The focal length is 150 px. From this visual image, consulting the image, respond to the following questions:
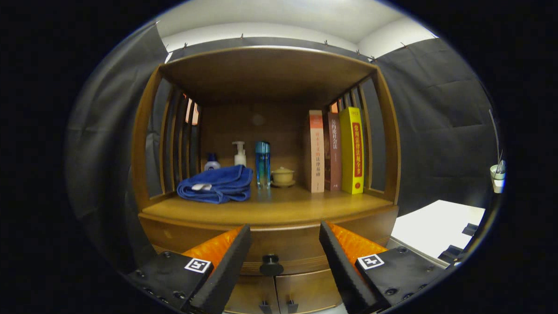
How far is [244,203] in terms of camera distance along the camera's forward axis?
14.13 inches

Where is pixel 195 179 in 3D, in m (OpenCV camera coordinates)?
(-0.239, 0.070, 0.384)

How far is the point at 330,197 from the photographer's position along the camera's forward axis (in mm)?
391

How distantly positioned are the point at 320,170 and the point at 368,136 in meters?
0.194

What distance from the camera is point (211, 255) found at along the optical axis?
77 mm

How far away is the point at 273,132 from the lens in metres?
0.651

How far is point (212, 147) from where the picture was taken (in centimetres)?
61.7

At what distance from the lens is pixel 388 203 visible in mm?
278

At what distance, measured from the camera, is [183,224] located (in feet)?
0.736

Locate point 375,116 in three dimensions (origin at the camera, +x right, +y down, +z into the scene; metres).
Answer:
(0.681, -0.341, 0.887)

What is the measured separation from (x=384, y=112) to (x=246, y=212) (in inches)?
16.85

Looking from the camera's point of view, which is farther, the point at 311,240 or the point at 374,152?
the point at 374,152

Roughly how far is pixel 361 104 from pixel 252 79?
356 mm

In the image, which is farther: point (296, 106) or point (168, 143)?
point (296, 106)

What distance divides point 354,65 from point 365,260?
468 millimetres

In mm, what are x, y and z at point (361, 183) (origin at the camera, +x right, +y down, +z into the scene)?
(249, 88, 409)

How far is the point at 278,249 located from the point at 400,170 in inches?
12.86

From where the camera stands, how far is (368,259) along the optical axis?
0.058 m

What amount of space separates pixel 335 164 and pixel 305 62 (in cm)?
37.0

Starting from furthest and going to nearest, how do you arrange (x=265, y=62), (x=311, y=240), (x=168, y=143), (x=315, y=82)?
(x=315, y=82)
(x=168, y=143)
(x=265, y=62)
(x=311, y=240)

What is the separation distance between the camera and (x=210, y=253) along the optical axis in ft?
0.265

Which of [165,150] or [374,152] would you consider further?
[374,152]

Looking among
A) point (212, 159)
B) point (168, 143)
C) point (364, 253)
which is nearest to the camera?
point (364, 253)
